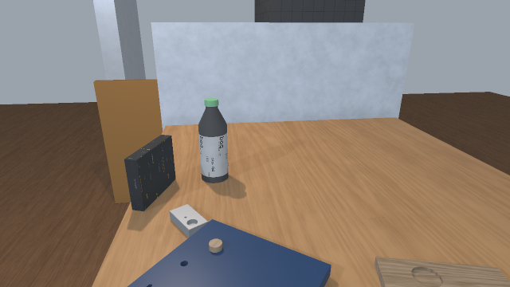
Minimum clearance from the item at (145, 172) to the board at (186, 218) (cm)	6.1
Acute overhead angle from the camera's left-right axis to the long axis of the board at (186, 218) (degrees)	50
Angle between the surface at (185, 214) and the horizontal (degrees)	0
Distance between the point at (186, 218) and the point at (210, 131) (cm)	19.2
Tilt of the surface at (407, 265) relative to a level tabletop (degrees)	0
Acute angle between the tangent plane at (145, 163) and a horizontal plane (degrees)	90
